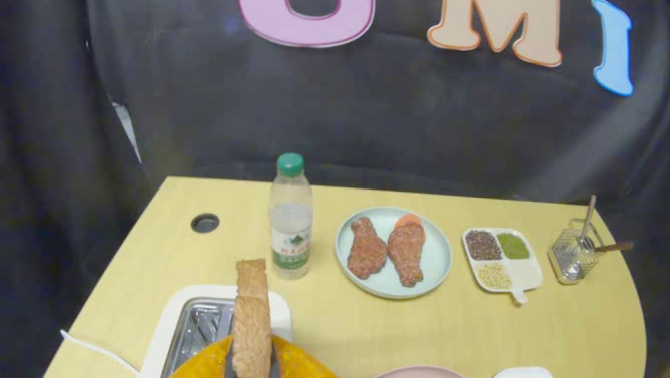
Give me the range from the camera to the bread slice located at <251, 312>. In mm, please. 120 millimetres
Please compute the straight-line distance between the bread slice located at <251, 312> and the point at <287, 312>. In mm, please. 175 millimetres
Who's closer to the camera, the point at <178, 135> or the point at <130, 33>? the point at <130, 33>
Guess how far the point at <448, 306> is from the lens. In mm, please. 482 millimetres
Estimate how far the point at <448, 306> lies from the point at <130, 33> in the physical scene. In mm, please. 871 millimetres
